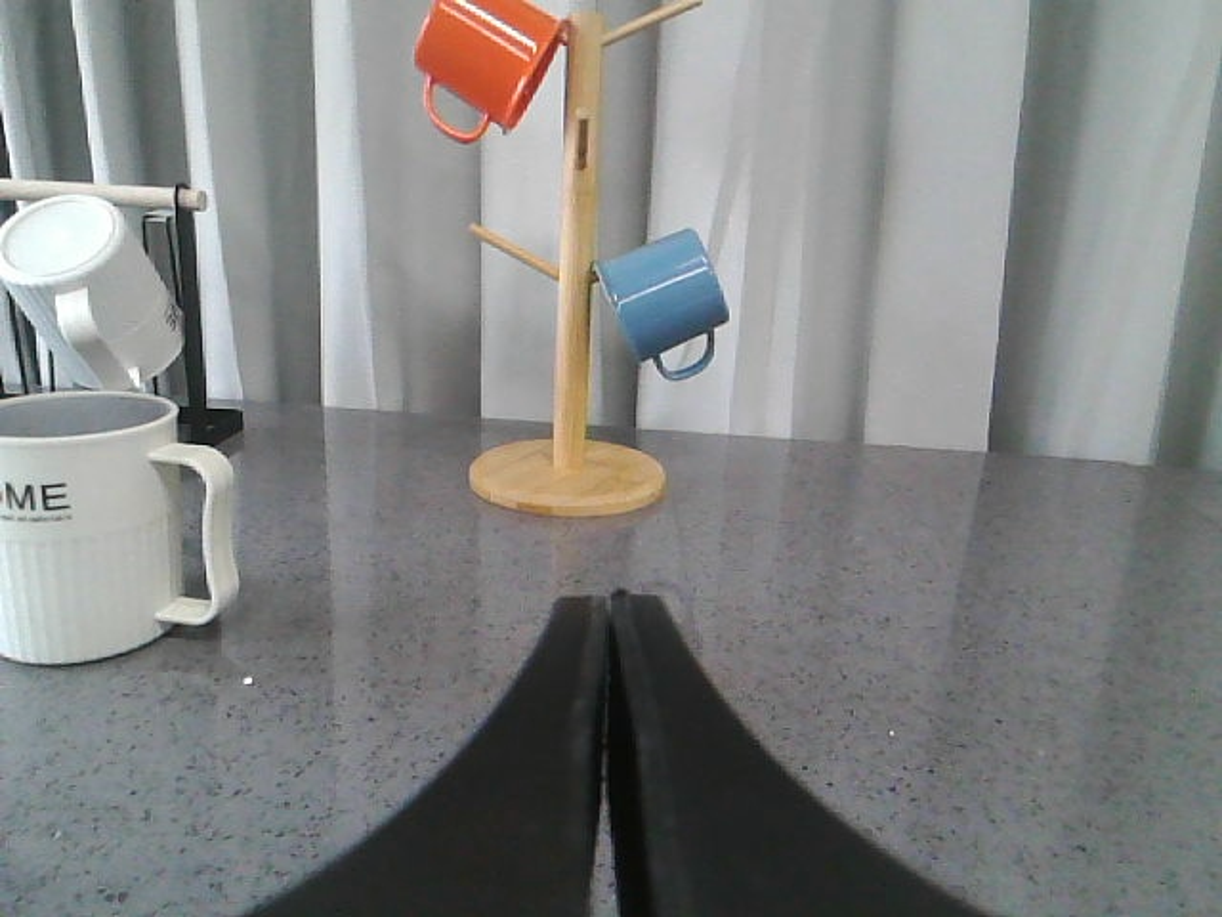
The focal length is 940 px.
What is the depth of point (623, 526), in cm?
56.9
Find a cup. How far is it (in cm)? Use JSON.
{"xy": [90, 459], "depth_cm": 37.1}
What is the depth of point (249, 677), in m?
0.39
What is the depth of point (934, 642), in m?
0.44
